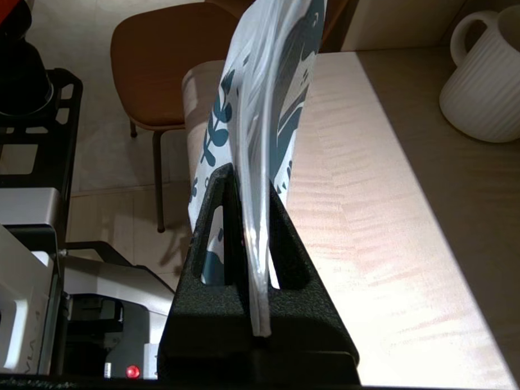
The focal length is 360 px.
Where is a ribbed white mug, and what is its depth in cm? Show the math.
Pixel: (501, 76)
Opposite edges: (502, 10), (502, 142)
Size in the image = 142 - 10 = 132 px
True size ≈ 12.4 cm
Distance from the camera = focal length · true size / size in the image = 360 · 12.4 / 132 = 33.8 cm
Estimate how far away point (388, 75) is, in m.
0.423
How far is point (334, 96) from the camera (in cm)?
40.5
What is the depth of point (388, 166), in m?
0.355
